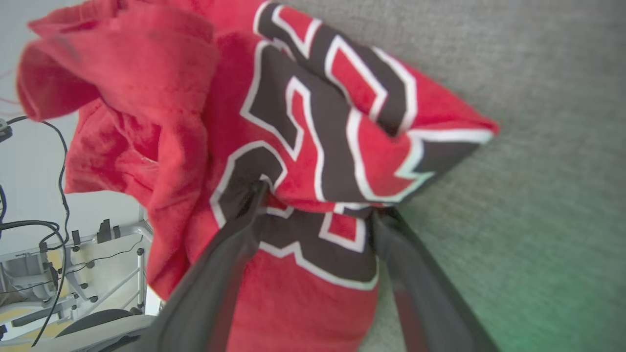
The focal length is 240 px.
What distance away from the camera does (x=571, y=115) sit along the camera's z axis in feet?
0.185

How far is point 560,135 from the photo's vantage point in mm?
58

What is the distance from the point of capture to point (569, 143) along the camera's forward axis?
0.057m
